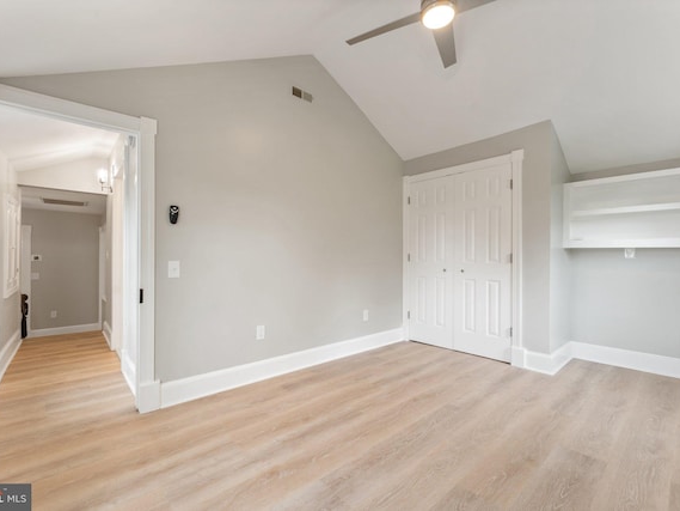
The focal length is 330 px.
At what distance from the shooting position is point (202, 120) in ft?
9.20

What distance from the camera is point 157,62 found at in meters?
2.51

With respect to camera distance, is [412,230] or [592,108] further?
[412,230]

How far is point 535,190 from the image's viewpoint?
11.5 feet

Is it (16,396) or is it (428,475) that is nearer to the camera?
(428,475)

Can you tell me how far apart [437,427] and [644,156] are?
3.54 metres

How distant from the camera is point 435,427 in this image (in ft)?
7.72

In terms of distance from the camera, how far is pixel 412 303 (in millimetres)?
4628

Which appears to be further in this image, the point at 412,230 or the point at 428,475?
the point at 412,230

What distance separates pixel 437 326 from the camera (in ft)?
14.2

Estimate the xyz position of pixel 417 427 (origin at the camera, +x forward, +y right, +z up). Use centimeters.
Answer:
(235, 55, -122)

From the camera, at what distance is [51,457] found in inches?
76.0

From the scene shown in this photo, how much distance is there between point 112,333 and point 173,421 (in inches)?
100

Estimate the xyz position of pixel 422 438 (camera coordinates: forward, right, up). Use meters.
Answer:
(2.21, 0.55, -1.22)

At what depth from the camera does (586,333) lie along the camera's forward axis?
3939 mm

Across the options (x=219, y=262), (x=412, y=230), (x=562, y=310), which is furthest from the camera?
(x=412, y=230)

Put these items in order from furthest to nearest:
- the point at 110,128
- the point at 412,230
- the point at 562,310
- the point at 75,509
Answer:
the point at 412,230
the point at 562,310
the point at 110,128
the point at 75,509

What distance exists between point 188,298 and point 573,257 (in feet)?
13.9

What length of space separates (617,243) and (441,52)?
2749 millimetres

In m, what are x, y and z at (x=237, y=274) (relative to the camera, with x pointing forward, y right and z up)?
(3.03, -0.96, -0.18)

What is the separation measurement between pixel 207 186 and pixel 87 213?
4320mm

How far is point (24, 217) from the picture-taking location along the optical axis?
16.8 ft

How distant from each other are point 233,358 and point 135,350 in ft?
2.70
